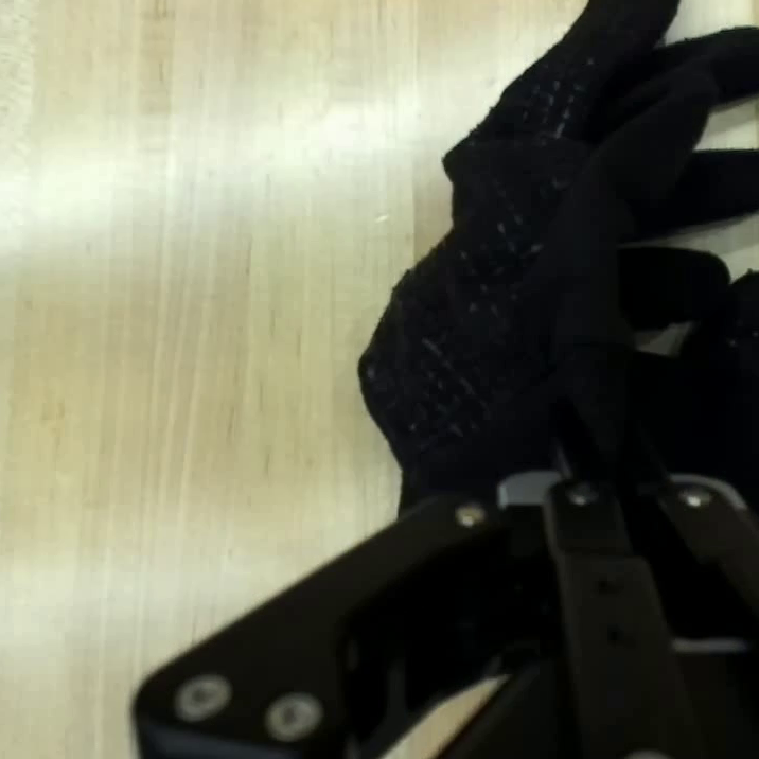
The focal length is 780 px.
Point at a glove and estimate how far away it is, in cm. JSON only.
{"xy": [579, 172], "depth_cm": 19.0}
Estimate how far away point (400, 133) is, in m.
0.250
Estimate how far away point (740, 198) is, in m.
0.230
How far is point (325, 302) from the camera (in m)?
0.247
